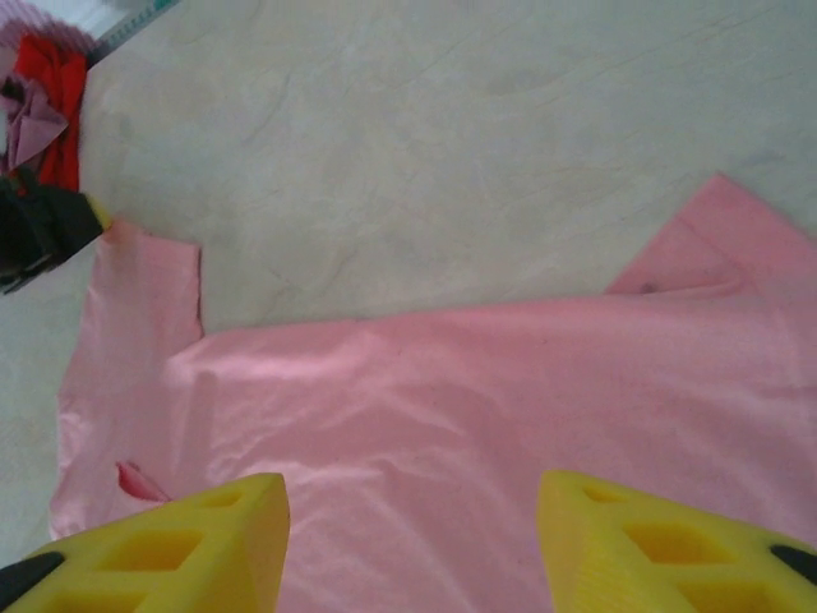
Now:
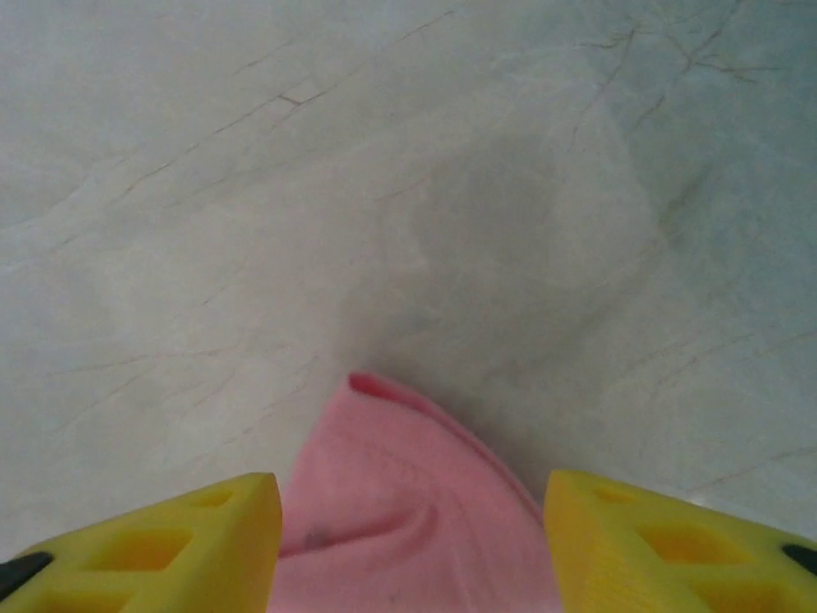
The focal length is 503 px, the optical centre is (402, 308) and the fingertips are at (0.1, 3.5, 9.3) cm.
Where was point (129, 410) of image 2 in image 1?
[548, 201]
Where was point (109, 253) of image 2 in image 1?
[571, 108]
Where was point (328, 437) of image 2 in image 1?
[678, 225]
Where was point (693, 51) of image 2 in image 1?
out of view
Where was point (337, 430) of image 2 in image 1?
[686, 222]
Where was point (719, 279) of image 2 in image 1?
out of view
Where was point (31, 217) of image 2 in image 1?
[535, 87]
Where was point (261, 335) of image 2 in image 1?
[653, 159]
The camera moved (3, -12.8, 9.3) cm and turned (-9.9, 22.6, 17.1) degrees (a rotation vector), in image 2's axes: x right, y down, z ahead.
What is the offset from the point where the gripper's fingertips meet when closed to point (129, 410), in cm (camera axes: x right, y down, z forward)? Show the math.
Match in image 1: (548, 201)
Lens distortion: small
Without the rotation = (548, 201) rotated by (9.9, -22.6, -17.1) degrees = (298, 99)
Parallax in y = 99 - 410 = -311 px
Pixels from centre = 99 - 308 = -209 px
Depth = (focal length * move down - pixels from centre * move ahead) / parallax = (503 * (-12.8) - (-209) * 9.3) / (-311) = (-6438.4 - (-1943.7)) / (-311) = -4494.7 / (-311) = 14.5 cm
Right of the camera = (x - centre x) * depth / focal length = (129 - 402) * 14.5 / 503 = -7.9 cm
Down from the camera = (y - centre y) * depth / focal length = (410 - 308) * 14.5 / 503 = 2.9 cm
Offset = (right, down, depth) - fingertips = (-7.9, 2.9, 14.5) - (0.1, 3.5, 9.3) = (-8.0, -0.6, 5.2) cm
Between the fingers? no
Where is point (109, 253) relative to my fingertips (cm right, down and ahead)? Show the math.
Match in image 1: (571, 108)
Lens distortion: small
Without the rotation = (571, 108) rotated by (9.9, -22.6, -17.1) degrees = (292, -7)
Parallax in y = -7 - 253 = -260 px
Pixels from centre = -7 - 308 = -315 px
Depth = (focal length * move down - pixels from centre * move ahead) / parallax = (503 * (-12.8) - (-315) * 9.3) / (-260) = (-6438.4 - (-2929.5)) / (-260) = -3508.9 / (-260) = 13.5 cm
Right of the camera = (x - centre x) * depth / focal length = (109 - 402) * 13.5 / 503 = -7.9 cm
Down from the camera = (y - centre y) * depth / focal length = (253 - 308) * 13.5 / 503 = -1.5 cm
Offset = (right, down, depth) - fingertips = (-7.9, -1.5, 13.5) - (0.1, 3.5, 9.3) = (-8.0, -5.0, 4.2) cm
Between the fingers? no
